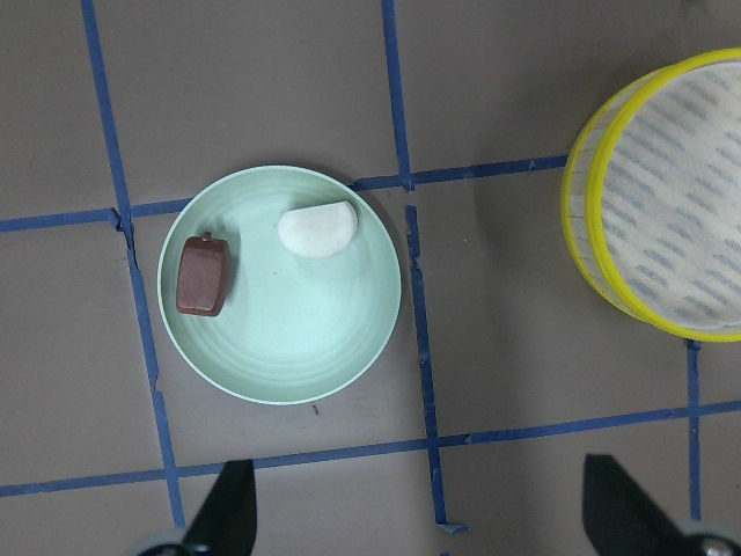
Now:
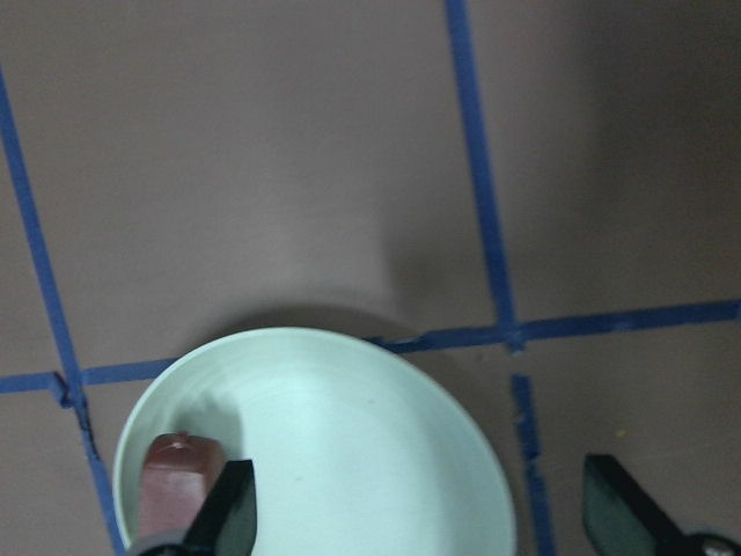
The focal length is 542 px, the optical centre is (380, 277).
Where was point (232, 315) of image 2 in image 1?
[237, 168]
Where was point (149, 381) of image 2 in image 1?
[179, 213]
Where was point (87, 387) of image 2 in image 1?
[134, 218]
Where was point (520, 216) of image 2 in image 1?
[412, 109]
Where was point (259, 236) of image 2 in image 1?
[258, 117]
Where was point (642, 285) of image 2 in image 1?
[478, 151]
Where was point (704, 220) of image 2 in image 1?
[510, 115]
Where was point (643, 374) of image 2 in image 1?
[479, 204]
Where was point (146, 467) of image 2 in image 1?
[185, 252]
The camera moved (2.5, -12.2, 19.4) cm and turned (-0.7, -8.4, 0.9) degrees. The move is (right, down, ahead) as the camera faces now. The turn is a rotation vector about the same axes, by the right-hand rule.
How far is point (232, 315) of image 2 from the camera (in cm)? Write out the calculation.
In image 1: (237, 168)
Lens distortion: small
Without the rotation = (237, 168) rotated by (0.7, 8.4, -0.9) degrees = (317, 166)
Shift in y = 166 - 315 = -149 px
Pixels from centre = 166 - 277 = -111 px
Depth = (focal length * move down - pixels from centre * move ahead) / shift = (542 * (-12.2) - (-111) * 19.4) / (-149) = (-6612.4 - (-2153.4)) / (-149) = -4459 / (-149) = 29.9 cm
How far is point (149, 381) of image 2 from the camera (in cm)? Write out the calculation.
In image 1: (179, 213)
Lens distortion: small
Without the rotation = (179, 213) rotated by (0.7, 8.4, -0.9) degrees = (264, 212)
Shift in y = 212 - 381 = -169 px
Pixels from centre = 212 - 277 = -65 px
Depth = (focal length * move down - pixels from centre * move ahead) / shift = (542 * (-12.2) - (-65) * 19.4) / (-169) = (-6612.4 - (-1261)) / (-169) = -5351.4 / (-169) = 31.7 cm
